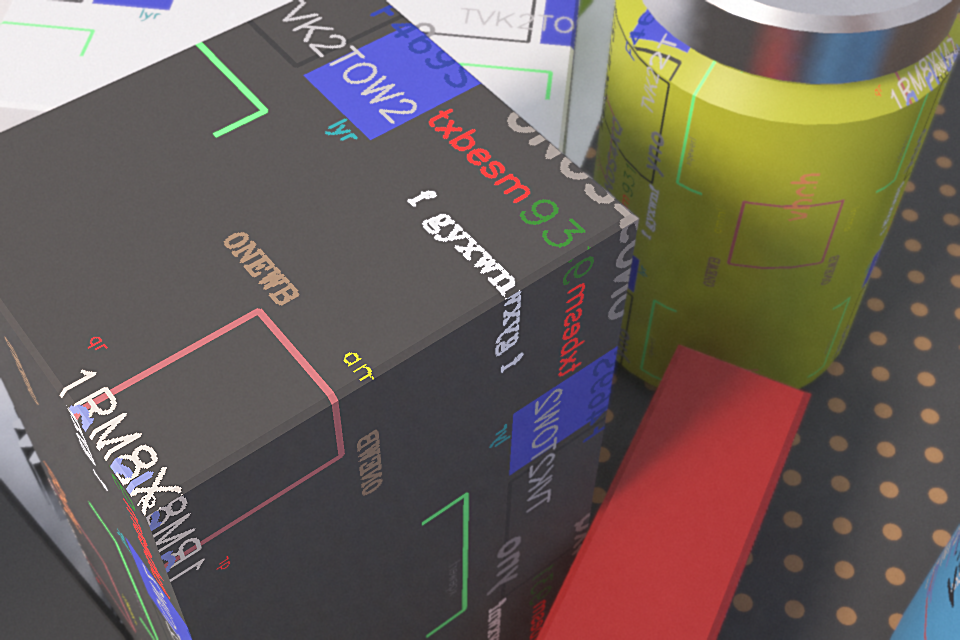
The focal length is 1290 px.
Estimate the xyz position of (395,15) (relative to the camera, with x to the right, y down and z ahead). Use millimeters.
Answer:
(-13, -46, 193)

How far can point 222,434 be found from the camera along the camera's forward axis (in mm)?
146

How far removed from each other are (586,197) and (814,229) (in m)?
0.092

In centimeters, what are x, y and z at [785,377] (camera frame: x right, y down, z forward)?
(6.8, 1.3, 28.8)

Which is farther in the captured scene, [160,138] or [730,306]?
[730,306]

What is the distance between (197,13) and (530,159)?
0.123 metres

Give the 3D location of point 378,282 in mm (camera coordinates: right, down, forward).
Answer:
(-13, -5, 161)

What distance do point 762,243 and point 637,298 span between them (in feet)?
0.121

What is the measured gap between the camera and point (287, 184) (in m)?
0.171

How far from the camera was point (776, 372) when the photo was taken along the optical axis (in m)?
0.285

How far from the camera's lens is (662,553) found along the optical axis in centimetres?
22.7

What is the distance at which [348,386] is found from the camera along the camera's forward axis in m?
0.151

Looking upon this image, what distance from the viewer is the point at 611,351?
191mm

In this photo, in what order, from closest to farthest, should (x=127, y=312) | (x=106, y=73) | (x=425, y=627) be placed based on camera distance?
1. (x=127, y=312)
2. (x=425, y=627)
3. (x=106, y=73)

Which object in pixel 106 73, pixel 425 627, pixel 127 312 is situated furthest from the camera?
pixel 106 73

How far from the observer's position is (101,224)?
0.166 m

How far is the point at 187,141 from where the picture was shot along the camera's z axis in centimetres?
17.6

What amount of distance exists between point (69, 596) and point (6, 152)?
0.380 feet

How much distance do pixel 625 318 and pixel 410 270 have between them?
0.131 meters

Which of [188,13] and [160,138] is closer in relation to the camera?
[160,138]

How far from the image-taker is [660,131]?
0.791 feet

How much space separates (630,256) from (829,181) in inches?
3.08

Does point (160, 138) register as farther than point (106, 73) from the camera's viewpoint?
No
